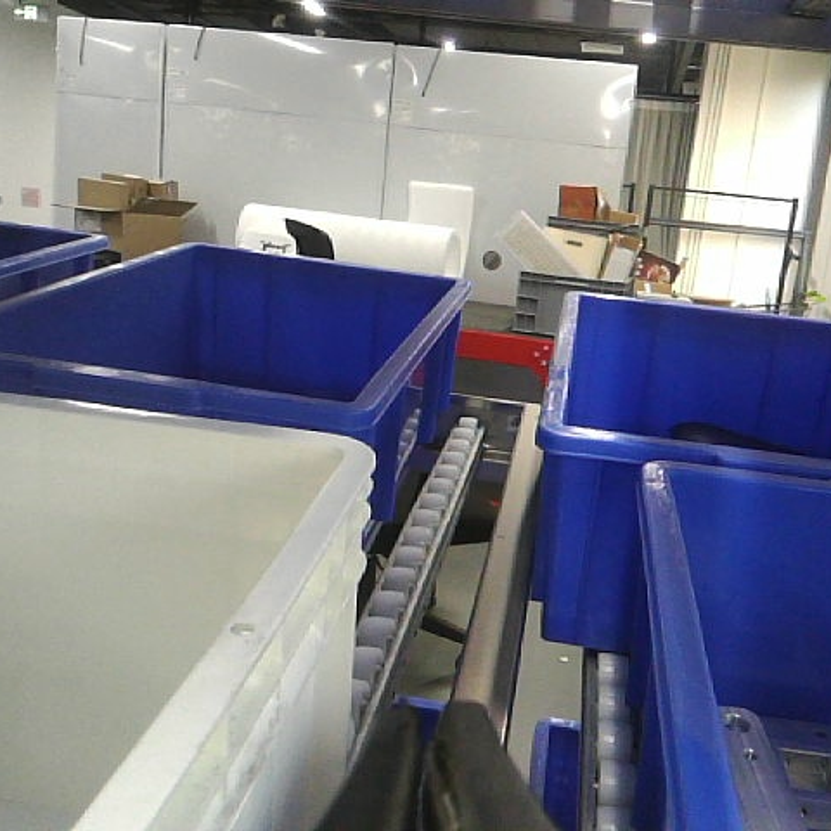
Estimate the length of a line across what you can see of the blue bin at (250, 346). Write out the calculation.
Actual size: about 40.6 cm
Endpoints: (56, 286), (444, 407)
Apparent size = sqrt((444 - 56)^2 + (407 - 286)^2) = 406 px
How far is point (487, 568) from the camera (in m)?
0.736
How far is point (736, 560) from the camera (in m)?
0.566
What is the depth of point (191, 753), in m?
0.218
